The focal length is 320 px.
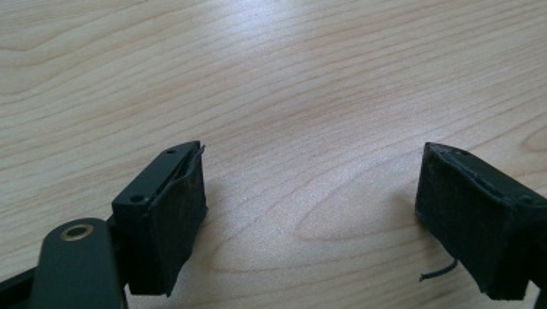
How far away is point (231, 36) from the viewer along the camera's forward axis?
0.468ft

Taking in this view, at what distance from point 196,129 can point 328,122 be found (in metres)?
0.050

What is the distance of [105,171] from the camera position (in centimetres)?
11.3

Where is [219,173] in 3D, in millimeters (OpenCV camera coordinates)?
(-19, 7, 112)

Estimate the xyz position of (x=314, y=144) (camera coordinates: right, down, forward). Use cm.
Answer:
(1.5, -0.4, 11.6)

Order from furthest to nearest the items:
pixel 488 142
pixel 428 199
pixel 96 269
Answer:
pixel 488 142, pixel 428 199, pixel 96 269

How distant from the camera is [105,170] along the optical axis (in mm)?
113

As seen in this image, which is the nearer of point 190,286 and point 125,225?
point 125,225

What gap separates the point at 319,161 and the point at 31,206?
10.0cm

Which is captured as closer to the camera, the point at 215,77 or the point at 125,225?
the point at 125,225

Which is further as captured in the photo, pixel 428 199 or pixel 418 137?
pixel 418 137

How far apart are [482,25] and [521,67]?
0.027 meters

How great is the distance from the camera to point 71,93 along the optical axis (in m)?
0.130

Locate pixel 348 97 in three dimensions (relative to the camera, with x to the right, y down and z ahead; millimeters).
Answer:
(30, -23, 126)

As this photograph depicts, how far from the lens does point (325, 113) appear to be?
123 millimetres

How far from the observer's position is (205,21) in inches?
5.82

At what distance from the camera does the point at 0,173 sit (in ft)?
0.373

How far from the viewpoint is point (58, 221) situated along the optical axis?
10.5 cm

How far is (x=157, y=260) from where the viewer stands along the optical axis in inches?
2.61

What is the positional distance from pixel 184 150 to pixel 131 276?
1.33 inches

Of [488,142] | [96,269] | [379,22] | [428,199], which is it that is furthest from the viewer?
[379,22]

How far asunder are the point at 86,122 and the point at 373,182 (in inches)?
4.35

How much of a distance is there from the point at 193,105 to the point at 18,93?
7.3 centimetres
